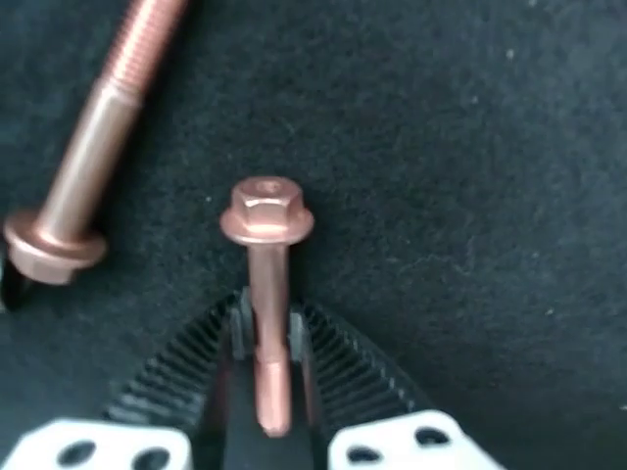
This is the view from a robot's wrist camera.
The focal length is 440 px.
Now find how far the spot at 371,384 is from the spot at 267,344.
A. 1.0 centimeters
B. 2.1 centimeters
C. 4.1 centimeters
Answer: C. 4.1 centimeters
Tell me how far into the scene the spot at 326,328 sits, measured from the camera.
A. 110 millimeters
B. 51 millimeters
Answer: A. 110 millimeters
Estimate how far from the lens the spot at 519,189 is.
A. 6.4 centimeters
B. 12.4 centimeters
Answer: B. 12.4 centimeters
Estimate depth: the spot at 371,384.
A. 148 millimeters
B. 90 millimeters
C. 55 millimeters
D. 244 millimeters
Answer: B. 90 millimeters
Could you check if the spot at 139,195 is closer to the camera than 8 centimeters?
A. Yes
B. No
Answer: B. No
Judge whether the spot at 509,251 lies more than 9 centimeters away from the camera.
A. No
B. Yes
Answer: B. Yes
